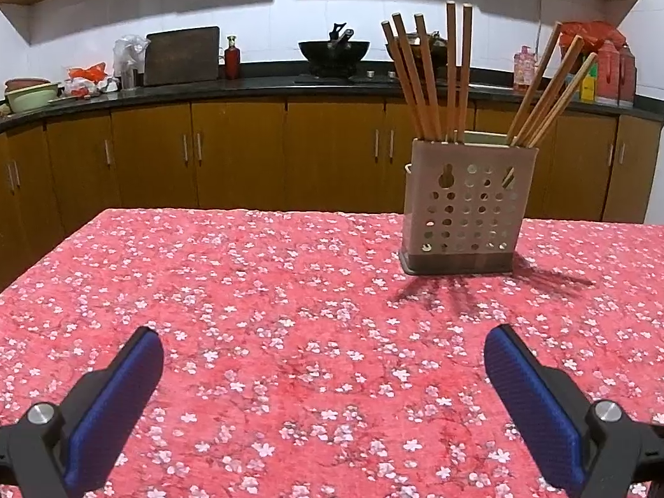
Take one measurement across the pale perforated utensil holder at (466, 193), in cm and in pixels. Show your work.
Physical size ≈ 15.8 cm
Opposite edges: (461, 274), (474, 131)
Size in the image = √((474 − 461)² + (274 − 131)²) = 144 px
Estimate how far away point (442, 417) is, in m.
0.231
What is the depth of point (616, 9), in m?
1.626
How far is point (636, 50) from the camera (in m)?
1.555
